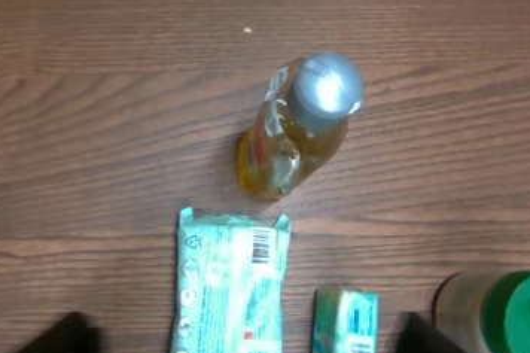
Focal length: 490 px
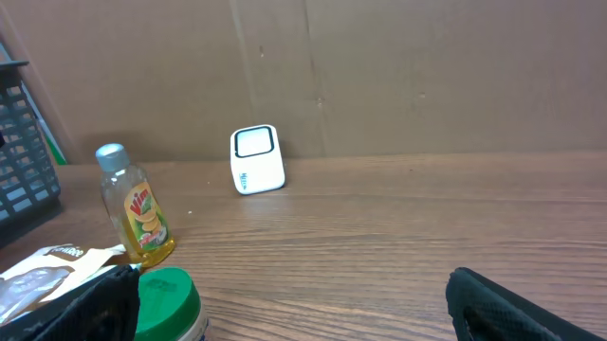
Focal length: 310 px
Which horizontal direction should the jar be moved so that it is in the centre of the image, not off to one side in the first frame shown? Left
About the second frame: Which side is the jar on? Left
